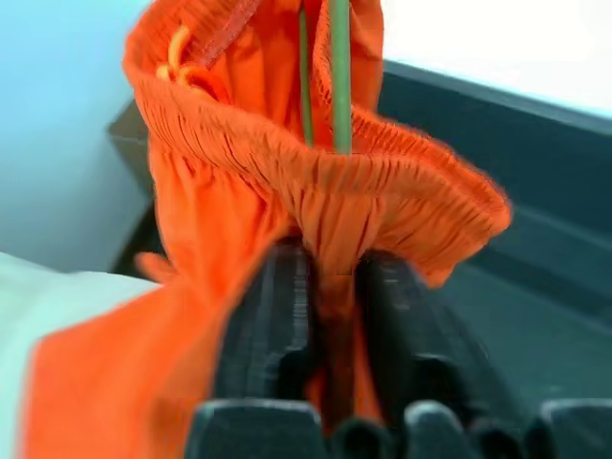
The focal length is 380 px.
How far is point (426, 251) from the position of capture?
0.294 feet

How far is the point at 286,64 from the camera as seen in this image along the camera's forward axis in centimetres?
13.7

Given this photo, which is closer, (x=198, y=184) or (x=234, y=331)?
(x=234, y=331)

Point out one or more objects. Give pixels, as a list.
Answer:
- wire hanger (339, 67)

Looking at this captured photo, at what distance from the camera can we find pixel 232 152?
0.10m

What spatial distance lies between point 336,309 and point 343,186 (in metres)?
0.03

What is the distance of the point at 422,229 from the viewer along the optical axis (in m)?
0.09

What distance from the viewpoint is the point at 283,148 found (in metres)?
0.07

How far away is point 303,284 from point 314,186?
0.73 inches

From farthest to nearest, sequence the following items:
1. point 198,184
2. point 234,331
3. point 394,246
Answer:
point 198,184 → point 394,246 → point 234,331

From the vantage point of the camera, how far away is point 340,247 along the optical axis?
78 millimetres

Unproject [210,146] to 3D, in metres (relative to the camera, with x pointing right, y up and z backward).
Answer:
(-0.025, 0.022, -0.103)

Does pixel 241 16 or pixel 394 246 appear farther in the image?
pixel 241 16

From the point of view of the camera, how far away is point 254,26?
13.6 cm

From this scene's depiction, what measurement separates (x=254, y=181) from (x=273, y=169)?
20mm

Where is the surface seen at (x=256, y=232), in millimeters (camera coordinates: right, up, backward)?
(-13, -1, -110)

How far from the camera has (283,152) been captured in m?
0.07
